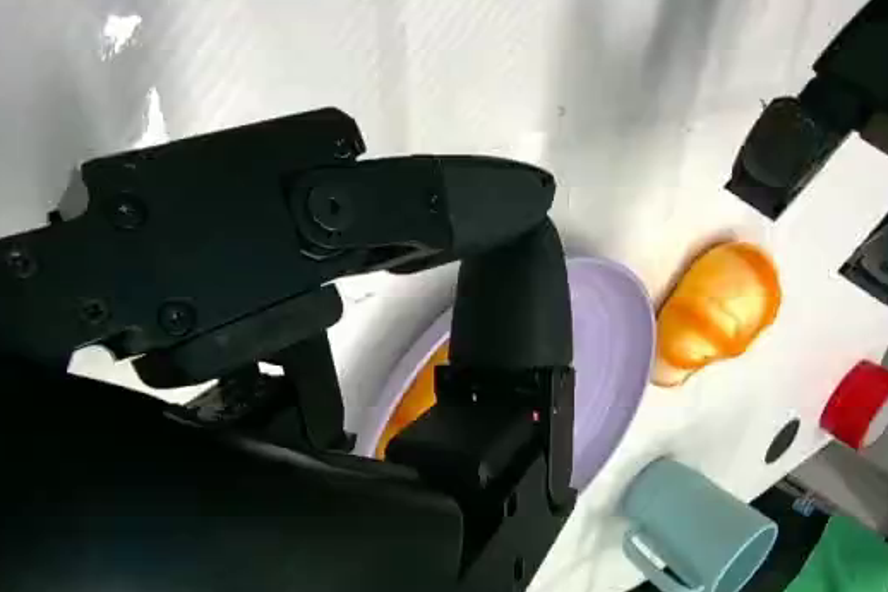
The teal mug near (690, 527) width, in mm? Number only.
108
